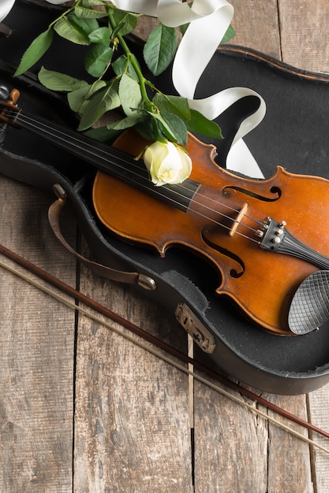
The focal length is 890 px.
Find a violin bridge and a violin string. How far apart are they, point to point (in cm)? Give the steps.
Violin bridge: pixel (238, 219), depth ≈ 104.5 cm
Violin string: pixel (108, 157), depth ≈ 107.7 cm
Difference across the image ≈ 17.4 cm
Depth difference = 107.7 - 104.5 = 3.2 cm
Straight-line distance = sqrt(difference across the image^2 + depth difference^2) = sqrt(17.4^2 + 3.2^2) = 17.7 cm
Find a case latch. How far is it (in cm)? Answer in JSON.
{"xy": [195, 328], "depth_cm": 108.4}
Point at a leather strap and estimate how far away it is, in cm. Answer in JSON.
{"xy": [82, 259], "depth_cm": 111.4}
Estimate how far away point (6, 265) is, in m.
1.171
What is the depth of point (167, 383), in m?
1.146
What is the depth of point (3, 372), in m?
1.148
